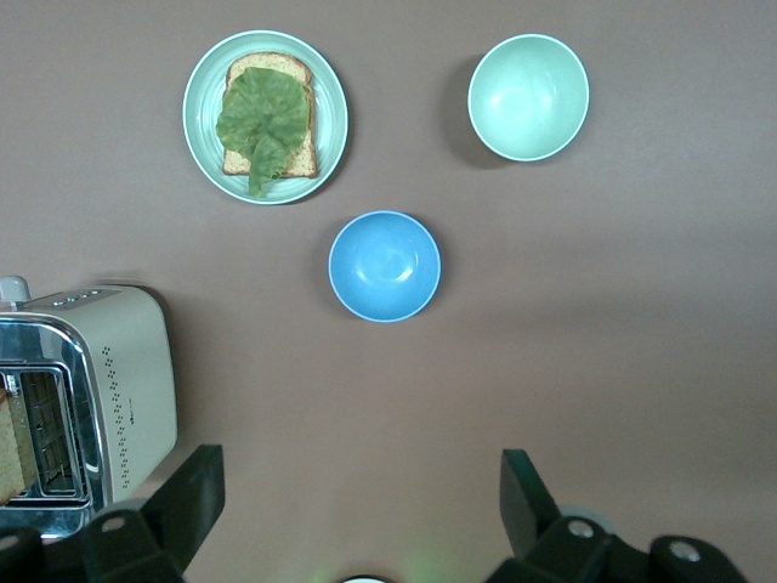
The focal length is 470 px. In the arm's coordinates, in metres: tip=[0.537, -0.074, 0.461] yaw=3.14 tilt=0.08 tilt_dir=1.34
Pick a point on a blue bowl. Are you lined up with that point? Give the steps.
Blue bowl: pixel (384, 255)
Going straight down, the gripper lands at: (390, 287)
Offset right in the picture ≈ -0.008 m
Offset up in the picture ≈ 0.041 m
Picture right, in the arm's axes = (cos(yaw), sin(yaw)) = (cos(3.14), sin(3.14)) = (-1.000, 0.002)
Picture up, in the arm's axes = (-sin(yaw), cos(yaw)) = (-0.002, -1.000)
Move = offset right × picture right + offset up × picture up = -0.008 × (-1.000, 0.002) + 0.041 × (-0.002, -1.000) = (0.008, -0.041) m
Target = tip + move = (0.537, -0.074) + (0.008, -0.041) = (0.545, -0.115) m
Distance to move = √(0.008² + (-0.041)²) = 0.042 m
Lined up (within 0.02 m)? 0.042 ≥ 0.02, so no
